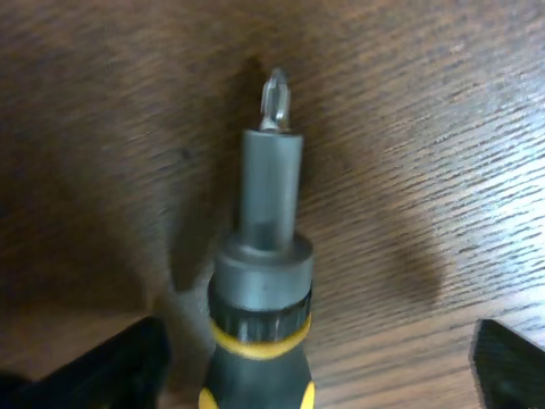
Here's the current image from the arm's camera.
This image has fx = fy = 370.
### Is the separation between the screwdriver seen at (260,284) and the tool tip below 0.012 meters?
No

